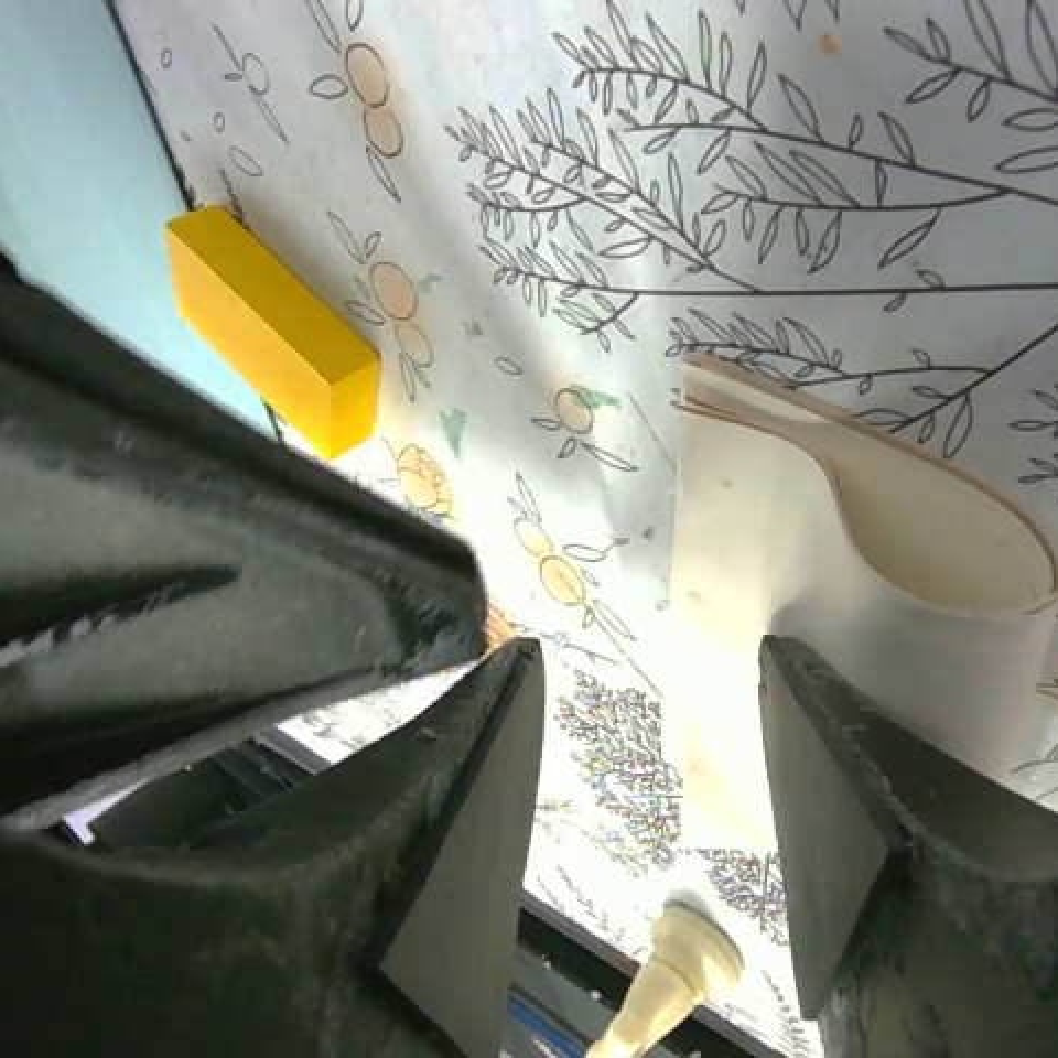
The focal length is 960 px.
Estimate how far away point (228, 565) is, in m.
0.13
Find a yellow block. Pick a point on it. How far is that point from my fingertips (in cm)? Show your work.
Where the fingertips would meet: pixel (651, 657), depth ≈ 14.9 cm
Yellow block: pixel (287, 342), depth ≈ 17.9 cm
Ahead = object depth - fingertip depth = 17.9 - 14.9 = 3.0 cm
Right of the fingertips ≈ -6.9 cm
Down from the fingertips ≈ -5.5 cm
Distance = √(ahead² + right² + down²) = √(3.0² + (-6.9)² + (-5.5)²) = 9.3 cm
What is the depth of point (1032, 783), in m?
0.13
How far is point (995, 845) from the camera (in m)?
0.07
